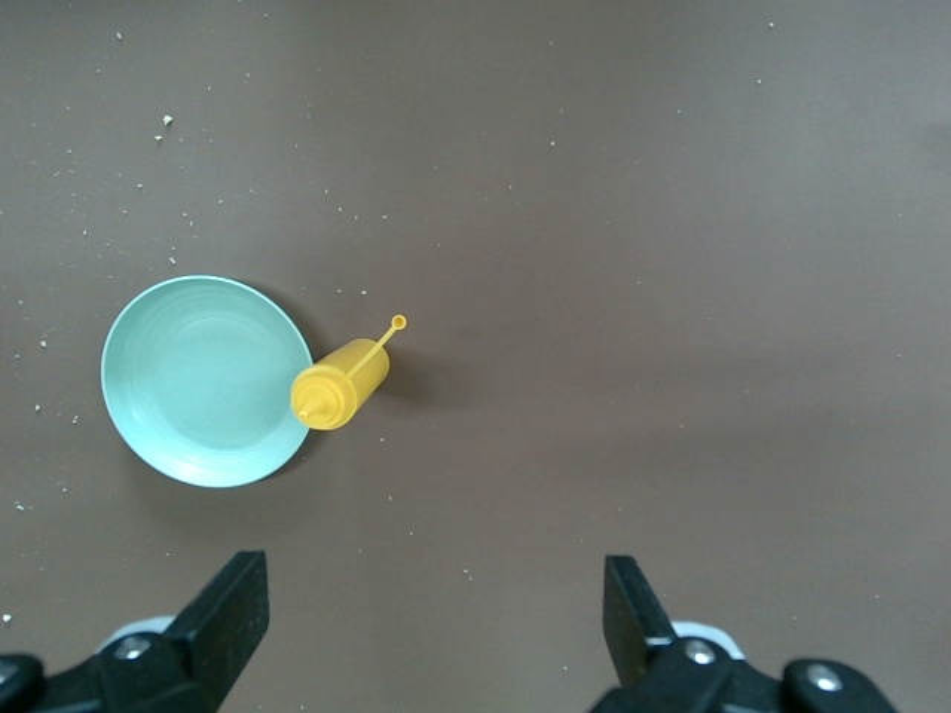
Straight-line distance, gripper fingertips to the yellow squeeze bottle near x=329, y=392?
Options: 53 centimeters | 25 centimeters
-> 25 centimeters
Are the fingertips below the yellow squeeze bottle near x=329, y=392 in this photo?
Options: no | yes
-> yes
